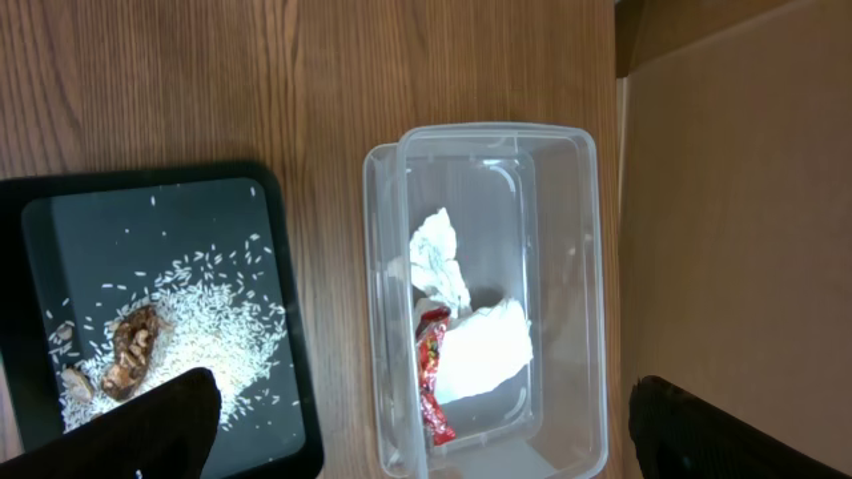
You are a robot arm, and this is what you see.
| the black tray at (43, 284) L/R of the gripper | Left. |
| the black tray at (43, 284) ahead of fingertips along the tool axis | 0.193 m. |
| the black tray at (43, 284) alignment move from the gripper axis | Left 0.279 m, down 0.092 m. |
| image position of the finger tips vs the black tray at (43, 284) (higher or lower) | Lower. |
